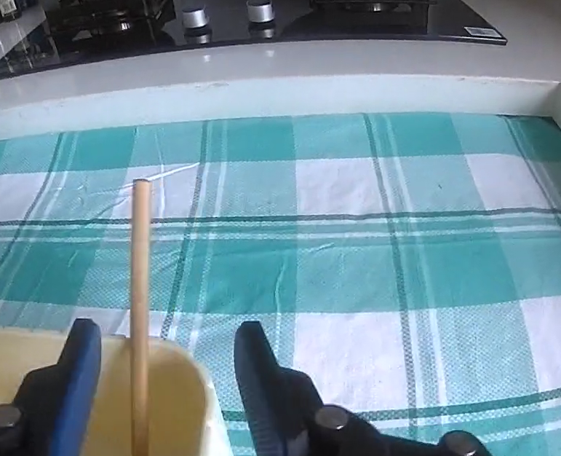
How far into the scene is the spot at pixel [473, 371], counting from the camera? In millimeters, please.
280 mm

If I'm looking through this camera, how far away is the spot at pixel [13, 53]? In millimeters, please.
592 mm

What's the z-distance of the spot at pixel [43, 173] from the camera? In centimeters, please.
44.7 cm

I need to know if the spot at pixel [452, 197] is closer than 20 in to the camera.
yes

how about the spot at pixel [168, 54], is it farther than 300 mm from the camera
yes

